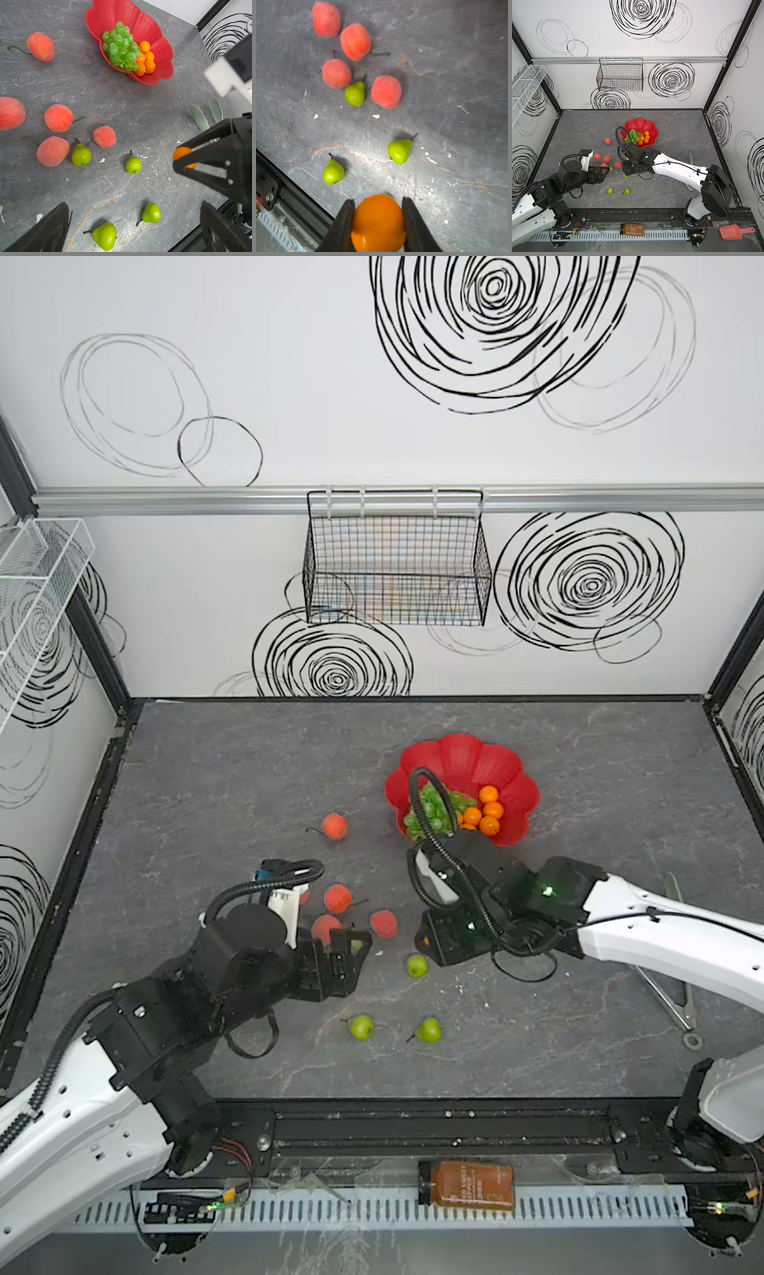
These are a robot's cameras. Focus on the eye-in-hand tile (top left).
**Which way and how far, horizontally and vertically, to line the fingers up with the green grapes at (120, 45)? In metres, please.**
Move the gripper 0.03 m left and 0.10 m up.

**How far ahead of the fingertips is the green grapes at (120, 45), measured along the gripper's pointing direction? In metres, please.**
Still 0.28 m.

